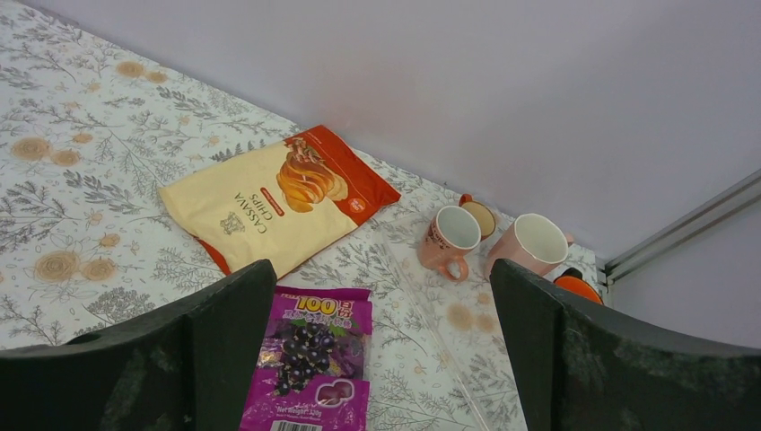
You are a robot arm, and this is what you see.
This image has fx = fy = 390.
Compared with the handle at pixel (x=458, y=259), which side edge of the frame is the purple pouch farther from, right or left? Right
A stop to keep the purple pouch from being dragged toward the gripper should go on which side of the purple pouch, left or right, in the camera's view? Right
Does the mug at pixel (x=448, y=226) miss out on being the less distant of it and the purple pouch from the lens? Yes
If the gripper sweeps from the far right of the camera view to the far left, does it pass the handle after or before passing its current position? Before
